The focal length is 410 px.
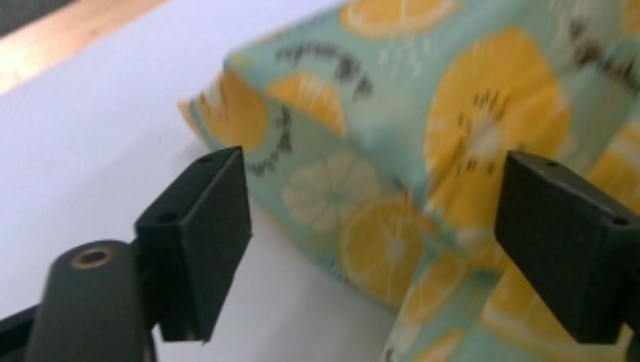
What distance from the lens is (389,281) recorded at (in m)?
0.173

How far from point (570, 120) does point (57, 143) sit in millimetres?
241

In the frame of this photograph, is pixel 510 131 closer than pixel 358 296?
Yes

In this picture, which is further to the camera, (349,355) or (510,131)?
(349,355)

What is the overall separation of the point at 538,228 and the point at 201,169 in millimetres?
77

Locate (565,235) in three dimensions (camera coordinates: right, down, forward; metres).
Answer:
(0.049, 0.011, 0.079)

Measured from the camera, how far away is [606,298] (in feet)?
0.236

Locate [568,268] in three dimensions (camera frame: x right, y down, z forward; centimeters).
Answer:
(4.9, 1.7, 7.7)

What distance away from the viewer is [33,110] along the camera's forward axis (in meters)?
0.235

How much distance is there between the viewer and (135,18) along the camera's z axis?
0.302 meters

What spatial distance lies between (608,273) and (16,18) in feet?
4.643

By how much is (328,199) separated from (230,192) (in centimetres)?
6.6

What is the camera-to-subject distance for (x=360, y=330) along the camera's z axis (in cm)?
19.0

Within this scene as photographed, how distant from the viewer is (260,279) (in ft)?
0.652

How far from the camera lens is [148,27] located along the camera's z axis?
276 mm

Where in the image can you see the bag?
[474,103]

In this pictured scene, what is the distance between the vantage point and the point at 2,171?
0.707ft

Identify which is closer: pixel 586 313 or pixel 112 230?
pixel 586 313
